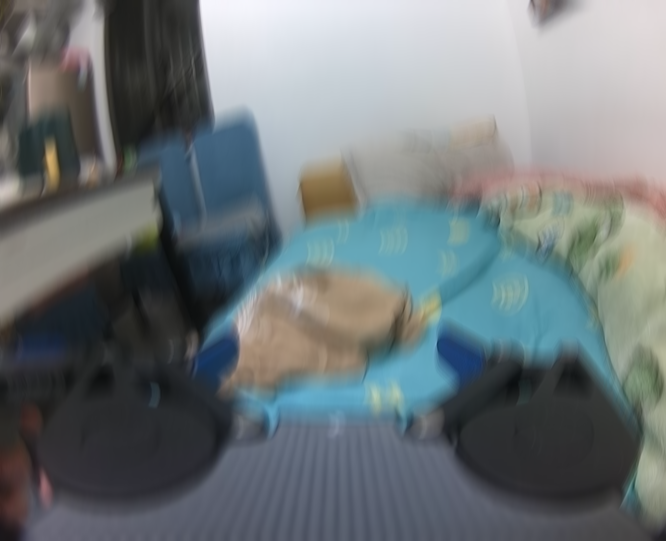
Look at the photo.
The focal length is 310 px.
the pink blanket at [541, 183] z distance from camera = 0.749 meters
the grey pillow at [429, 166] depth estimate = 1.125 meters
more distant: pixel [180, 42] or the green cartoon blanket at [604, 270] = pixel [180, 42]
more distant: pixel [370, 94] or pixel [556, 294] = pixel [370, 94]
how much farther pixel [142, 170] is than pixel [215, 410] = 0.681 meters
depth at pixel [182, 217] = 1.508 meters
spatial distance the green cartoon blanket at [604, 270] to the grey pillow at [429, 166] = 0.871 meters
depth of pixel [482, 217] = 0.924 meters
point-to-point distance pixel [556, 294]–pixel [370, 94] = 1.154 meters
